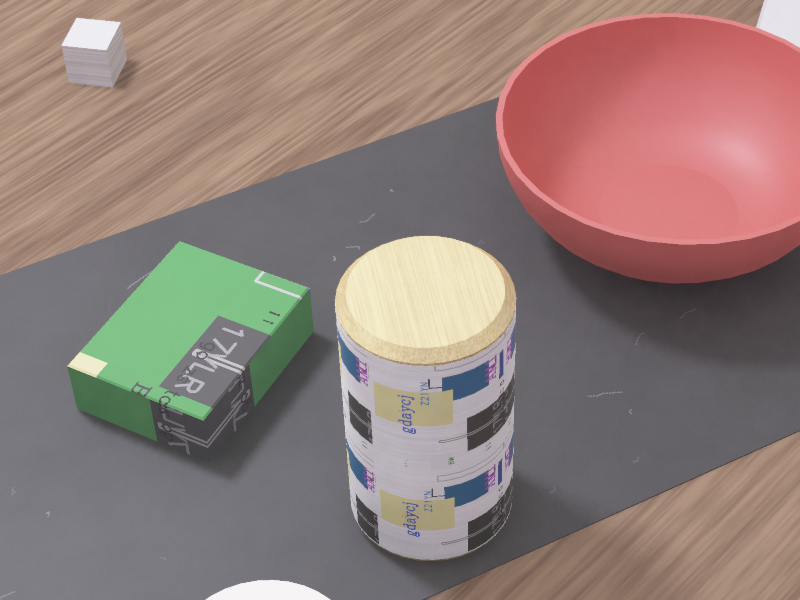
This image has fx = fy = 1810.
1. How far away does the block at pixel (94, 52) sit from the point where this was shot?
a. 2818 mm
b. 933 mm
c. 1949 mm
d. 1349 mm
b. 933 mm
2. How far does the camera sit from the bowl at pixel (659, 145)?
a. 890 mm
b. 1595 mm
a. 890 mm
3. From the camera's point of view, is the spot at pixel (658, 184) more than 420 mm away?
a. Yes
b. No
a. Yes
